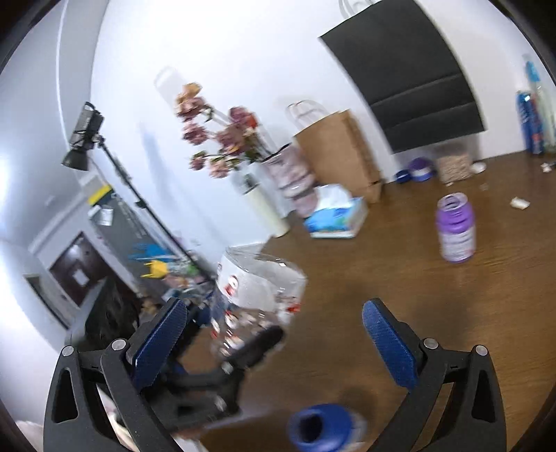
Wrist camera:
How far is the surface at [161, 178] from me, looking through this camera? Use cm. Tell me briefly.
Roughly 128.0 centimeters from the viewpoint.

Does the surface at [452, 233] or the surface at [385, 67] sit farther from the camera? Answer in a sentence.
The surface at [385, 67] is more distant.

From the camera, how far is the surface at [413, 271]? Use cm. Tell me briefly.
Depth: 30.4 centimeters.

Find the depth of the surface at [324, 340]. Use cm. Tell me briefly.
Approximately 31.4 centimeters.

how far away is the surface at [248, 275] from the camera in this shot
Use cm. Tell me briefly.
About 13.7 centimeters from the camera.

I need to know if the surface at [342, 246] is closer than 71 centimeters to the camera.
yes

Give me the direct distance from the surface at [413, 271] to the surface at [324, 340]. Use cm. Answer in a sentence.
The distance is about 18.8 centimeters.

